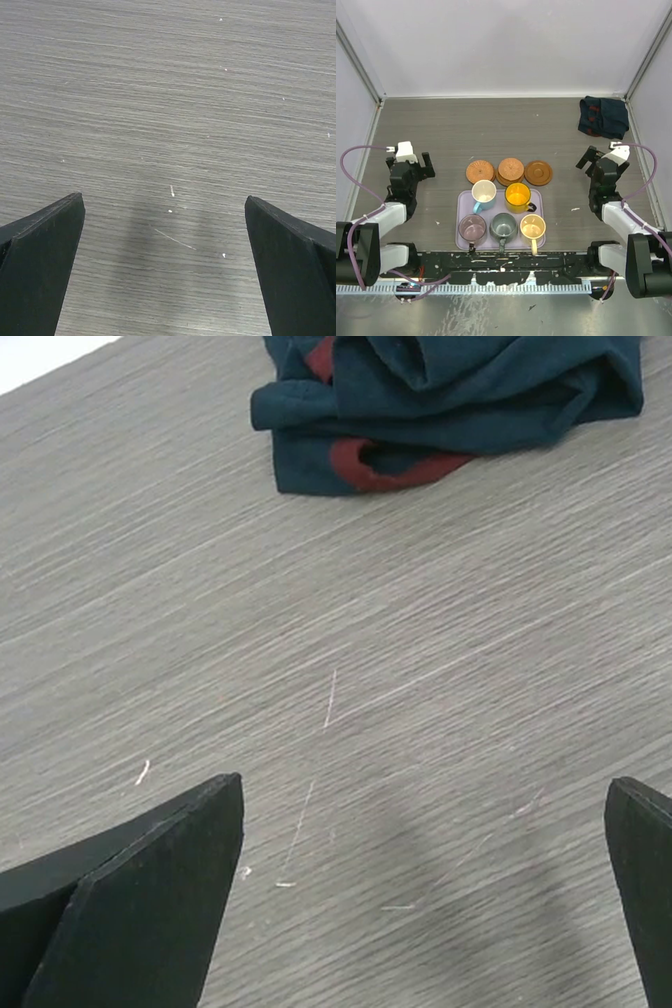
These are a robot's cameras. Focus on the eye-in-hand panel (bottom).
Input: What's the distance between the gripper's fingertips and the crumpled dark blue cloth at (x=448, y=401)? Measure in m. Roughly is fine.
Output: 0.20 m.
